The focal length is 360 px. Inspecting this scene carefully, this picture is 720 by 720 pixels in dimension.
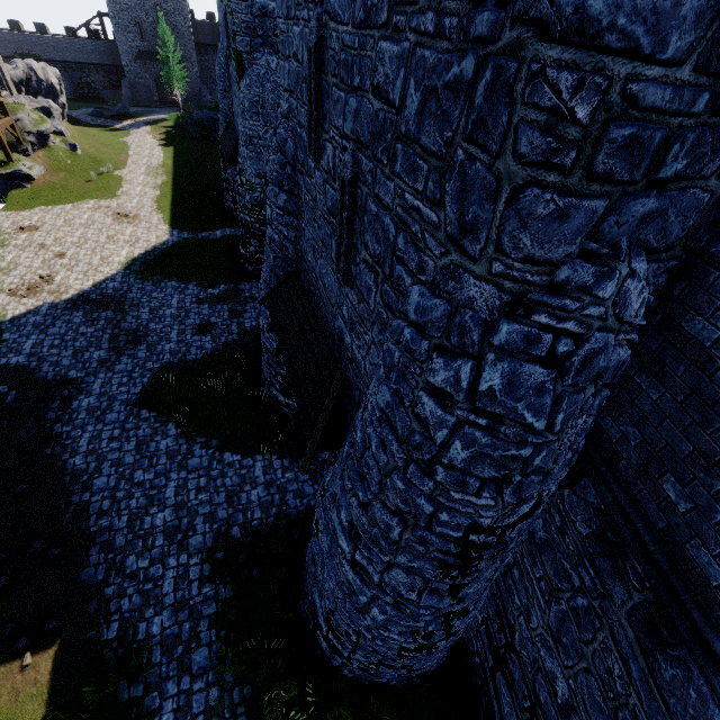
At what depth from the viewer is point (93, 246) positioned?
71.4 ft

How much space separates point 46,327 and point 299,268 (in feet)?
44.8

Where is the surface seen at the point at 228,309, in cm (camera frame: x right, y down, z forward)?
(-696, -266, 1911)

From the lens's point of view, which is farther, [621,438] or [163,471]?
[163,471]

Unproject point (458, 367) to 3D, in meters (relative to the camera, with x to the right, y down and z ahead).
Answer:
(0.95, 0.07, 3.47)

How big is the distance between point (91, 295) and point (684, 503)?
75.3 ft

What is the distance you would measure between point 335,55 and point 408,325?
443 centimetres

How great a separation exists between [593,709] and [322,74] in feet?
34.9

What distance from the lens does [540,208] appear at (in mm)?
2580

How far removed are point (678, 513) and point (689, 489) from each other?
0.28 metres

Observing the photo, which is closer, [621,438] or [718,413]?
[718,413]

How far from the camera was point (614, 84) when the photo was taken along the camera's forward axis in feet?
6.88

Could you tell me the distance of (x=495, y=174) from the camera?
2.77 m

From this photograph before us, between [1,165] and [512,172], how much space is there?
120 ft

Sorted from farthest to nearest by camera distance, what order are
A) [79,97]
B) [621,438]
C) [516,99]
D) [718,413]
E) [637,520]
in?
[79,97] > [621,438] > [637,520] > [718,413] > [516,99]

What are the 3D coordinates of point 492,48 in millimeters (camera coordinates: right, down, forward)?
(957, -2253, 2607)

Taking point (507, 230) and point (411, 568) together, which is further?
point (411, 568)

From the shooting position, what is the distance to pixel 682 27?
6.36 ft

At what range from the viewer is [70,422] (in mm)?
13102

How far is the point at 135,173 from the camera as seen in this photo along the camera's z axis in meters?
31.7

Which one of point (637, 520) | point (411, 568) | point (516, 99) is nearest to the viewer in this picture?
point (516, 99)

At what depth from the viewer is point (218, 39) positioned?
5375 cm

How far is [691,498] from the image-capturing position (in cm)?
341
